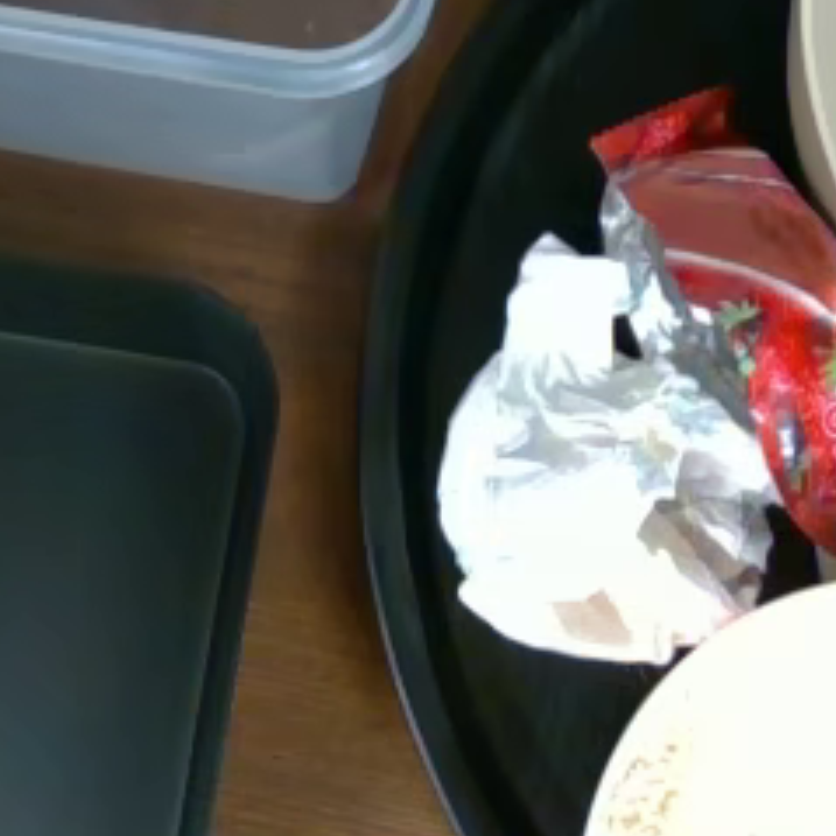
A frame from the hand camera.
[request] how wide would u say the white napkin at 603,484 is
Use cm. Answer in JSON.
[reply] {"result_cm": 6.7}
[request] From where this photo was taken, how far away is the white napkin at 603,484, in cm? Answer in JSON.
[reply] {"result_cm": 23.1}
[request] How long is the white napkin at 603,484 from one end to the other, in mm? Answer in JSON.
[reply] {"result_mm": 95}
